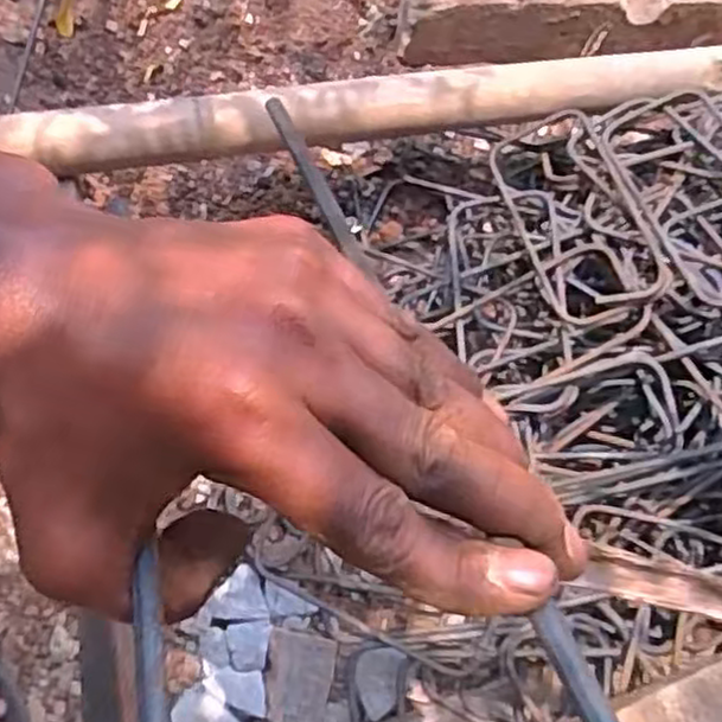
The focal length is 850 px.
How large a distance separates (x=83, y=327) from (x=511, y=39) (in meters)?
1.013

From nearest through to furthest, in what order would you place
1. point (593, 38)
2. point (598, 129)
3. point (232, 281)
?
1. point (232, 281)
2. point (598, 129)
3. point (593, 38)

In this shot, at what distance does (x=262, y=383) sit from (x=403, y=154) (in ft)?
2.979

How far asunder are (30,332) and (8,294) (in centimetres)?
1.2

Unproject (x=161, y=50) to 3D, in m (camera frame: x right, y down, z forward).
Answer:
(-0.254, -0.396, 1.046)

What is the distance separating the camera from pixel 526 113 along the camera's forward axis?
0.931m

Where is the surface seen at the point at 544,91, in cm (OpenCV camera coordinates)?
(20.4, -29.9, 92.7)

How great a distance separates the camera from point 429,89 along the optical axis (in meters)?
0.891

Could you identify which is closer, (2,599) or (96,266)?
(96,266)

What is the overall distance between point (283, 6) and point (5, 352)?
3.171 ft

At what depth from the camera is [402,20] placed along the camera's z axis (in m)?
1.018

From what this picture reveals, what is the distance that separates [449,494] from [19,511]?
0.110 meters

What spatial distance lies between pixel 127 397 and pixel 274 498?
42 millimetres

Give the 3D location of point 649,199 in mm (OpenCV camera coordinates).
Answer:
(318, -179, 935)

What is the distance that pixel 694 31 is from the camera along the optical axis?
1.167 m

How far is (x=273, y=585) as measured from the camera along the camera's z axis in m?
0.919

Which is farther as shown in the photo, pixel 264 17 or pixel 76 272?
pixel 264 17

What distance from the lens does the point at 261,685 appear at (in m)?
0.897

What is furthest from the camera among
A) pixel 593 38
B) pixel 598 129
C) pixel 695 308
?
pixel 593 38

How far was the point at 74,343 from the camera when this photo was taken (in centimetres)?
21.0

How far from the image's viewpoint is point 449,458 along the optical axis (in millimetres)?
220

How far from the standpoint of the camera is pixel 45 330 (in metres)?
0.212

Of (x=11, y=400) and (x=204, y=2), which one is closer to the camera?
(x=11, y=400)
